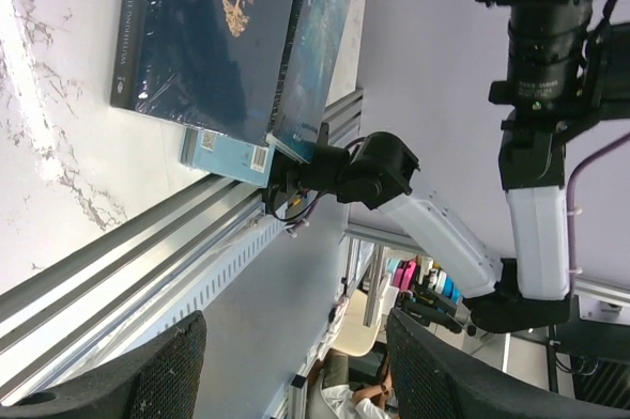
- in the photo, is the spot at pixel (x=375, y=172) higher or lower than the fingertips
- Higher.
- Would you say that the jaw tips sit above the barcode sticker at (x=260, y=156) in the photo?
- No.
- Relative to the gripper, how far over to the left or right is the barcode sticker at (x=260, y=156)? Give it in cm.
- 3.9 cm left.
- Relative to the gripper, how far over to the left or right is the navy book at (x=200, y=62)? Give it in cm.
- 6.7 cm left.
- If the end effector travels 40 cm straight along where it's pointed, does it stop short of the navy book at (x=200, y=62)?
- No.
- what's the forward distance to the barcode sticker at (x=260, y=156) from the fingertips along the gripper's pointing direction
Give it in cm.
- Roughly 28.9 cm.
